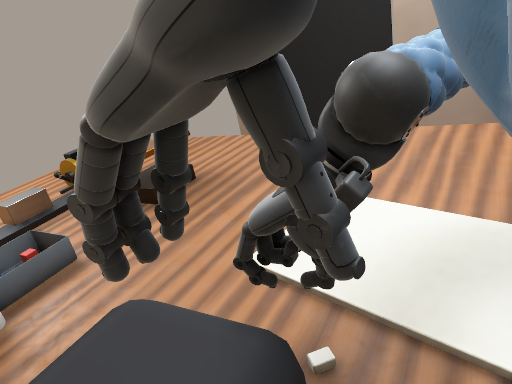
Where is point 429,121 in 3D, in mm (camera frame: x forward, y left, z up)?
(3420, -1612, 655)

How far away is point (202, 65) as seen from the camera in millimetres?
111

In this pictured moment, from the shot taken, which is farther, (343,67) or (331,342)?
(343,67)

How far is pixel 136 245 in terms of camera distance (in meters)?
0.22

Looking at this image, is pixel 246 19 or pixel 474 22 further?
pixel 246 19

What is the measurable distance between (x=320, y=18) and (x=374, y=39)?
0.55m

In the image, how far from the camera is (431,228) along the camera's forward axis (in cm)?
64.3

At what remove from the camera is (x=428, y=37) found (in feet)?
1.08

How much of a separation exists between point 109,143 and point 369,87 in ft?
0.61

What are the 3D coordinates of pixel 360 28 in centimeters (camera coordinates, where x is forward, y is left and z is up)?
(334.4, -94.9, 148.6)

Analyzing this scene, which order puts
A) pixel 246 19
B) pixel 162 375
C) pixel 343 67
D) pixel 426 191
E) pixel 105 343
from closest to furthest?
1. pixel 246 19
2. pixel 162 375
3. pixel 105 343
4. pixel 426 191
5. pixel 343 67

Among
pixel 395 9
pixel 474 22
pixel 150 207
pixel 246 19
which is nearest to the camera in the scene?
pixel 474 22

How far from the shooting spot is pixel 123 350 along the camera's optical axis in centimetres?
36.1

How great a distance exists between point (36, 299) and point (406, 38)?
3.41m

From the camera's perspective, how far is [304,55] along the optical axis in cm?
369.6

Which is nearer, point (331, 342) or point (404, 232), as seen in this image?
point (331, 342)

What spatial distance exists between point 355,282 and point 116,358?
1.147 ft

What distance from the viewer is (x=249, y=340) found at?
1.129 ft

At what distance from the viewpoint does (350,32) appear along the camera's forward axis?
3.40m

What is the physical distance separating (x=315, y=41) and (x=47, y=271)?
3407 millimetres

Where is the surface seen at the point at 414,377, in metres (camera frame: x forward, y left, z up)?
(0.415, -0.179, -0.209)

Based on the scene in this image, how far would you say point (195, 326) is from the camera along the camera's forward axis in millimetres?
373

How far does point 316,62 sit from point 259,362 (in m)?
3.69
